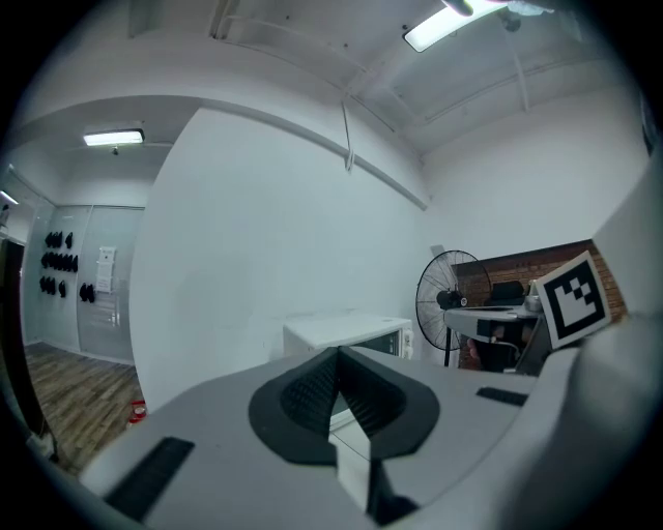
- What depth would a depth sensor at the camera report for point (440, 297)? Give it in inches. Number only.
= 43.6
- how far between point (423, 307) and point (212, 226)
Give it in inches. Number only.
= 50.7
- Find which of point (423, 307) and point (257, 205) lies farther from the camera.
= point (423, 307)
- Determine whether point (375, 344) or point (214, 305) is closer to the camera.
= point (214, 305)
